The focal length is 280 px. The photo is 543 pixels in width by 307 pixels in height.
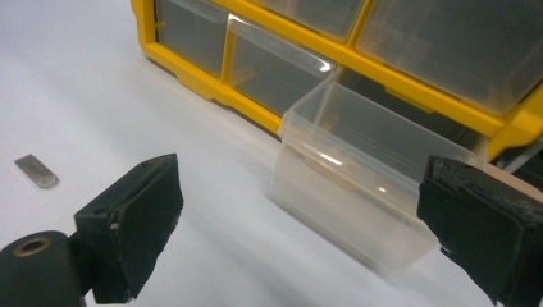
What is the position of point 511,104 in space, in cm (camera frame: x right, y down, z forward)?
(15.8, -3.2, 18.1)

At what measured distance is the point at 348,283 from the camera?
0.208 meters

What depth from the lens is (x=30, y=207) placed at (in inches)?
7.76

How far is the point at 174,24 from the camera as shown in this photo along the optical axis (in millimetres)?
320

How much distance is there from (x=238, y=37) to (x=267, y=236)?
0.192m

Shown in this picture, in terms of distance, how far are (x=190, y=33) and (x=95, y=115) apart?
0.134 meters

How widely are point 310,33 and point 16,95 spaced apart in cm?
29.0

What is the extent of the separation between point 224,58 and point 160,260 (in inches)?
8.14

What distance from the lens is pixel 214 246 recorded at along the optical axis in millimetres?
207

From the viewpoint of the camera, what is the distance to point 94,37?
1.250 feet

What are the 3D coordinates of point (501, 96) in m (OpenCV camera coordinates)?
(0.152, -0.037, 0.182)

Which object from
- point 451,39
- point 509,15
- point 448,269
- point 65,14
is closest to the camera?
point 509,15

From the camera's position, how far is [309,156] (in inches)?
6.56

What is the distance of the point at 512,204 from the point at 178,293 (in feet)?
0.594

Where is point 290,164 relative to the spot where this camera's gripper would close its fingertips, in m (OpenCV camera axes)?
(0.005, 0.001, 0.084)

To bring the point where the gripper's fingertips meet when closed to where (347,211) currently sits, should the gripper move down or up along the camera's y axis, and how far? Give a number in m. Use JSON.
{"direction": "down", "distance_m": 0.033}

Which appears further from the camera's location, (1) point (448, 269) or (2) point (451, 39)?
(1) point (448, 269)

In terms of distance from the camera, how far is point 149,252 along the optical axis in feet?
0.232

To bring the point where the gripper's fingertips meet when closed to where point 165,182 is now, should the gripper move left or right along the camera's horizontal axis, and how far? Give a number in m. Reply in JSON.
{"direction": "left", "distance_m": 0.039}

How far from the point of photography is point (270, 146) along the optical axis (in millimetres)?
299

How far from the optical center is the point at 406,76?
0.209m

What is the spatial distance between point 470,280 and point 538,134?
13.2 centimetres

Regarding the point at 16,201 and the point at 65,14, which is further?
the point at 65,14

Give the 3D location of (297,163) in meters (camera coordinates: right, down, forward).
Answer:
(0.018, 0.007, 0.191)

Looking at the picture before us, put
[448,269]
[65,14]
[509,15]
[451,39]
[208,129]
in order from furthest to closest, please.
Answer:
[65,14], [208,129], [448,269], [451,39], [509,15]

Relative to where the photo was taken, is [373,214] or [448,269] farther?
[448,269]

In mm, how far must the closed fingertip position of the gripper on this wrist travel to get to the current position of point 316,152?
55
